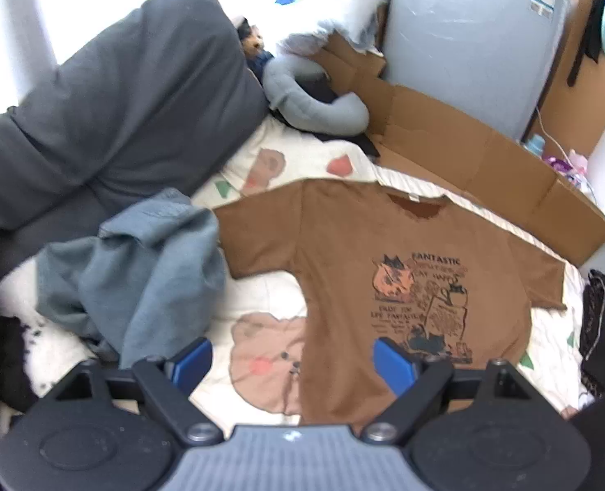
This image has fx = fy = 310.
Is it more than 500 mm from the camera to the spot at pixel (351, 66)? Yes.
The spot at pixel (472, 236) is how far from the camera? 625 mm.
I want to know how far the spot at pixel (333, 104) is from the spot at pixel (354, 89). 123 mm.
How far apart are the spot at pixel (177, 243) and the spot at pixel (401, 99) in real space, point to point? 679 mm.
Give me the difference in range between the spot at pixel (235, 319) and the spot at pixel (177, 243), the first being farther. 81 mm.
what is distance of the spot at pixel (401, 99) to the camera 725 mm.
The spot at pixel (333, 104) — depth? 709 mm.
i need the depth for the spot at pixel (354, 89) 768 mm.
